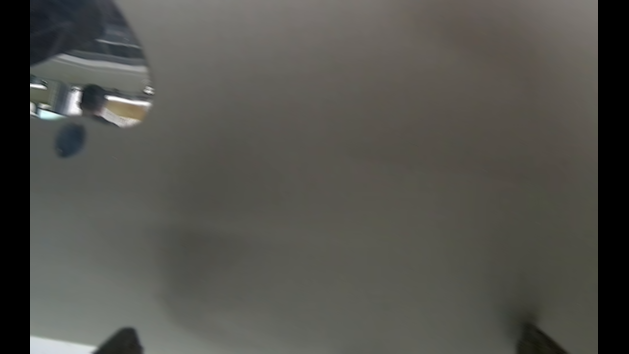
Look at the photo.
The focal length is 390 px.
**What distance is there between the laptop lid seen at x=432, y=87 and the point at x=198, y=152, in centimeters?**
About 4.5 centimetres.

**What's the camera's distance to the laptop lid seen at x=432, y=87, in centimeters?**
About 6.0 centimetres.

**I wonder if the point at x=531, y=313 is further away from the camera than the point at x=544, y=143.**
Yes.

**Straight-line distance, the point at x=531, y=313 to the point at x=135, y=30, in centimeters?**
About 10.6 centimetres.

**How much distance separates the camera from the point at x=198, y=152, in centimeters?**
About 7.6 centimetres.

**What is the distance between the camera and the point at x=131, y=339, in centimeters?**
About 9.8 centimetres.

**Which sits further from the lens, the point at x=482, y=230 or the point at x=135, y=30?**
The point at x=482, y=230.

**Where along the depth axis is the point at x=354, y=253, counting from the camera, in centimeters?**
About 9.1 centimetres.

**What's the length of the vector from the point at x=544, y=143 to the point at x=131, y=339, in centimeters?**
About 9.7 centimetres.

